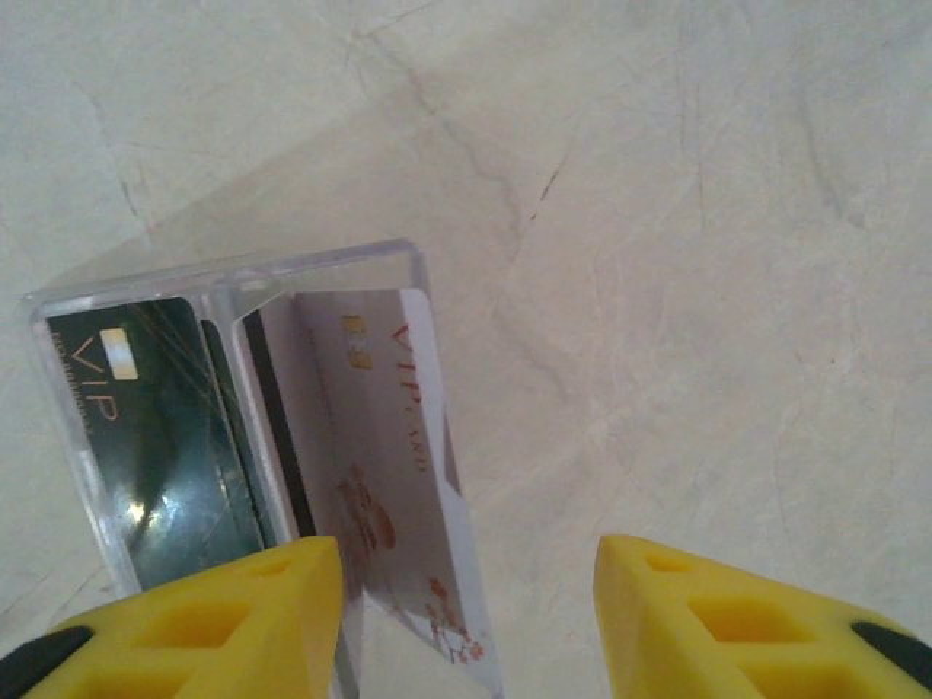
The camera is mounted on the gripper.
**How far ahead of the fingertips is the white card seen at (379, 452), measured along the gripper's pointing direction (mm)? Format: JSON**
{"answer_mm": 35}

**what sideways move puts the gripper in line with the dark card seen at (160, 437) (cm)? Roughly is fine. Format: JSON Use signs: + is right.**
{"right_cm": -6}

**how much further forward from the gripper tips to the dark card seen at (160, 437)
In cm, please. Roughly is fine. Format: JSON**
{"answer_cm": 3}

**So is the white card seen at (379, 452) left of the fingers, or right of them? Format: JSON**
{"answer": "left"}

